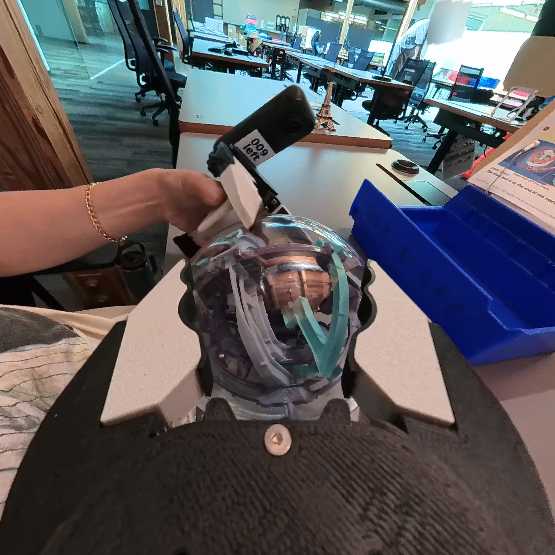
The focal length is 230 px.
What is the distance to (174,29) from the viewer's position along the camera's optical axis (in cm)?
434.2

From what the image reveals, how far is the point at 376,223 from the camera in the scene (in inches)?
14.03

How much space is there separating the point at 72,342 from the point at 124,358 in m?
0.228

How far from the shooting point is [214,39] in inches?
138.18

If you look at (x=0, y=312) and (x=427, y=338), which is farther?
(x=0, y=312)

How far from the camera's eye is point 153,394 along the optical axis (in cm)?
6.2

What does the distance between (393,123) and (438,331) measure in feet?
19.803

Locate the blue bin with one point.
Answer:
[468,270]

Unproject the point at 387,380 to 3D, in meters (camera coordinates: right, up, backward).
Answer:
(0.031, -0.029, -0.066)

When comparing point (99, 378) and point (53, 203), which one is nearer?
point (99, 378)

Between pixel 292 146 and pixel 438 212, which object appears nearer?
pixel 438 212

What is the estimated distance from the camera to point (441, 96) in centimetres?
422.5

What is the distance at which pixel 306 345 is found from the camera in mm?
135

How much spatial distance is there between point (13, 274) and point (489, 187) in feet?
2.309

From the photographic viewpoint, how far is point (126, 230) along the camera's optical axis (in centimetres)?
26.5

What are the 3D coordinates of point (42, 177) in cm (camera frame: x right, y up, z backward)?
(-66.3, 28.1, -65.8)

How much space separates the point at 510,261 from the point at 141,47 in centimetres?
368.8

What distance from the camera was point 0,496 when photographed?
0.140 metres
